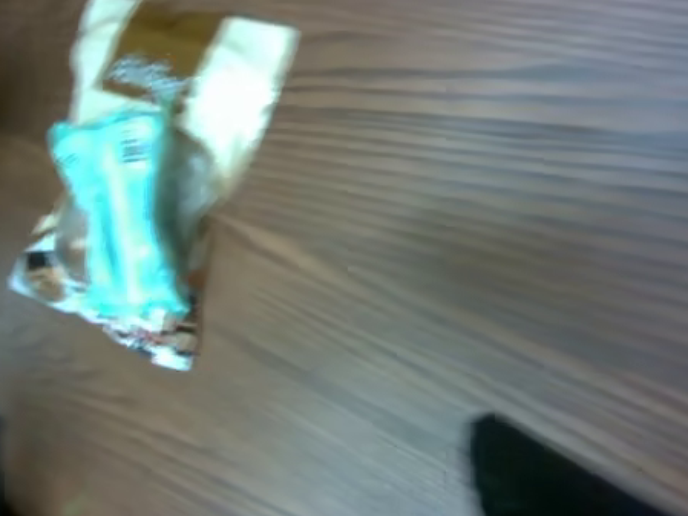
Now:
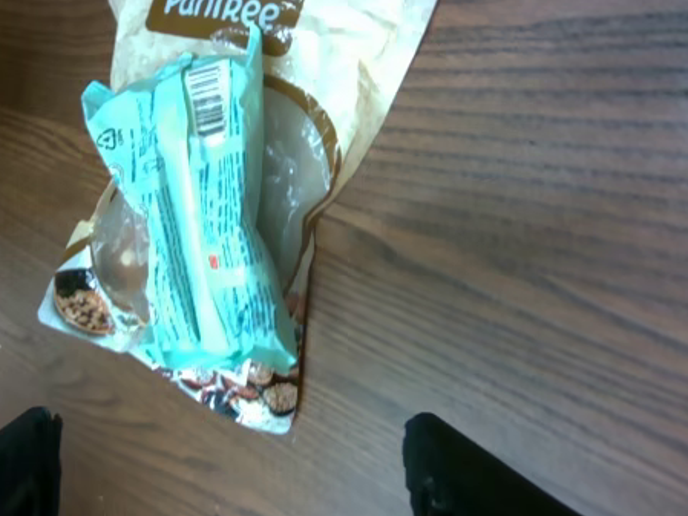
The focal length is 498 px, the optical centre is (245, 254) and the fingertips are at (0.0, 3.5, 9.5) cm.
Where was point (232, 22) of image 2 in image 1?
[153, 90]
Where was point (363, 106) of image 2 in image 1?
[237, 149]
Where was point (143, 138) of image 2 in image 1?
[90, 162]
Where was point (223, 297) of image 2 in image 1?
[140, 267]
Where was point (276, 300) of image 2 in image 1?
[173, 269]
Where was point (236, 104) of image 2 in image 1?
[152, 145]
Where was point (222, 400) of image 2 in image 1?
[142, 345]
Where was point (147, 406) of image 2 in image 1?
[90, 359]
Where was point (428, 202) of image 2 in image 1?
[274, 210]
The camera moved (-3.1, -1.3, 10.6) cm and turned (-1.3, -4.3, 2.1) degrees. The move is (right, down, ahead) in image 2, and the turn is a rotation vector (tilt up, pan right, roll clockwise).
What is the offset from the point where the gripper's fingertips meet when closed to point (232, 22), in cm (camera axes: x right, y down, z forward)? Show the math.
Match in image 1: (153, 90)
Lens distortion: small
Without the rotation = (153, 90) rotated by (1.3, 4.3, -2.1) degrees = (185, 82)
Shift in y = 82 − 22 = 60 px
Pixels from centre = 82 − 254 = -172 px
Depth = (focal length × move down − pixels from centre × move ahead) / shift = (498 × (-1.3) − (-172) × 10.6) / 60 = (-647.4 − (-1823.2)) / 60 = 1175.8 / 60 = 19.6 cm
Right of the camera = (x − centre x) × depth / focal length = (232 − 245) × 19.6 / 498 = -0.5 cm
Down from the camera = (y − centre y) × depth / focal length = (22 − 254) × 19.6 / 498 = -9.1 cm
From the fingertips = (right, down, depth) − fingertips = (-0.5, -9.1, 19.6) − (0.0, 3.5, 9.5) = (-0.5, -12.6, 10.1) cm
If I closed now, would that point be between the fingertips? no
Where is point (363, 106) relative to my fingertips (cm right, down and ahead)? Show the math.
Match in image 1: (237, 149)
Lens distortion: small
Without the rotation = (237, 149) rotated by (1.3, 4.3, -2.1) degrees = (270, 137)
Shift in x = 270 − 363 = -93 px
Pixels from centre = 270 − 245 = 25 px
Depth = (focal length × move right − pixels from centre × move ahead) / shift = (498 × (-3.1) − 25 × 10.6) / (-93) = (-1543.8 − 265) / (-93) = -1808.8 / (-93) = 19.4 cm
Right of the camera = (x − centre x) × depth / focal length = (363 − 245) × 19.4 / 498 = 4.6 cm
Down from the camera = (y − centre y) × depth / focal length = (106 − 254) × 19.4 / 498 = -5.8 cm
From the fingertips = (right, down, depth) − fingertips = (4.6, -5.8, 19.4) − (0.0, 3.5, 9.5) = (4.6, -9.3, 9.9) cm
If I closed now, would that point be between the fingertips? no
